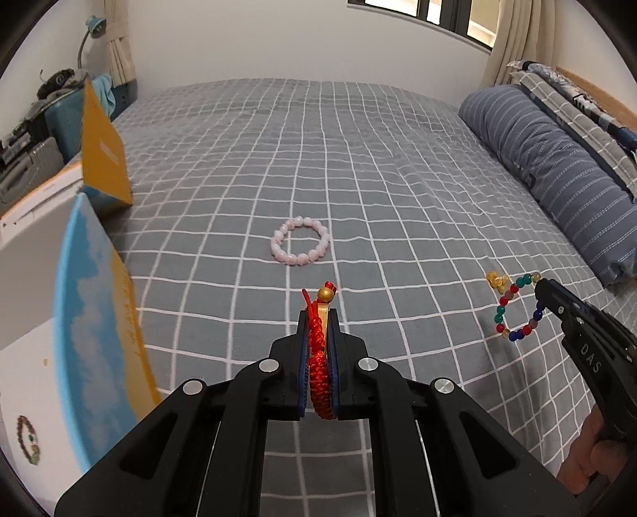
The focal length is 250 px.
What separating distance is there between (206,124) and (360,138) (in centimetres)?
42.8

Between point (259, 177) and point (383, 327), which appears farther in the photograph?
point (259, 177)

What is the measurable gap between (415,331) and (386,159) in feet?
1.29

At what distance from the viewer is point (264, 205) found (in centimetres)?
32.1

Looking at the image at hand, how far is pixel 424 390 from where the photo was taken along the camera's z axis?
0.217ft

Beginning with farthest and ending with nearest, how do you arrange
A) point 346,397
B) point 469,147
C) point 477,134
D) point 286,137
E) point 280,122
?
point 477,134 → point 469,147 → point 280,122 → point 286,137 → point 346,397

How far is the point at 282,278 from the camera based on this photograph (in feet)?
0.78

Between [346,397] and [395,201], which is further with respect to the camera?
[395,201]

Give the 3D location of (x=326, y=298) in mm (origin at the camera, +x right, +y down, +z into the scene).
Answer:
(5, 19, 126)

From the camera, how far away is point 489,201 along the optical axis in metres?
0.41

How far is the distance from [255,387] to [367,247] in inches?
9.32

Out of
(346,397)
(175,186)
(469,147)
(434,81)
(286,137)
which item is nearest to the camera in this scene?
(346,397)

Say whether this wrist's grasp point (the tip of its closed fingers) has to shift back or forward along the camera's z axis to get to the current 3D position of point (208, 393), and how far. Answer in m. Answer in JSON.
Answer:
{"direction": "back", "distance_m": 0.068}

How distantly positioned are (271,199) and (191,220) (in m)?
0.12

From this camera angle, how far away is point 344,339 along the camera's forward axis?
0.307 feet

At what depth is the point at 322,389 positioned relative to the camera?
90 mm

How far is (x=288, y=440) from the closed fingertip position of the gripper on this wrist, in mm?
99

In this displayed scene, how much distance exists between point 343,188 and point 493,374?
32.8cm

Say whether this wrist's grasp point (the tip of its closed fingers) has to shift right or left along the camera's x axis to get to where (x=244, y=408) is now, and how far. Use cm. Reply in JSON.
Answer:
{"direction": "left", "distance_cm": 1.9}

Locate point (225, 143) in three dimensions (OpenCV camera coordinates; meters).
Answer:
(-0.207, -0.265, 0.477)

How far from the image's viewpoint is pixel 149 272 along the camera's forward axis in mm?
222

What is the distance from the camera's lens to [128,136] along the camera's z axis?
0.54 m

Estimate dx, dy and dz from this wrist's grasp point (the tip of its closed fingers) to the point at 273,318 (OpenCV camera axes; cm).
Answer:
(-3.8, 1.5, 7.7)

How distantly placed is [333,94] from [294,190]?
25.00 inches

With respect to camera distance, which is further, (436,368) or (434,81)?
(434,81)

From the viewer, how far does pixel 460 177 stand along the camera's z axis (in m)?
0.47

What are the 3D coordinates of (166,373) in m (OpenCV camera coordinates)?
(-0.125, 0.093, 0.159)
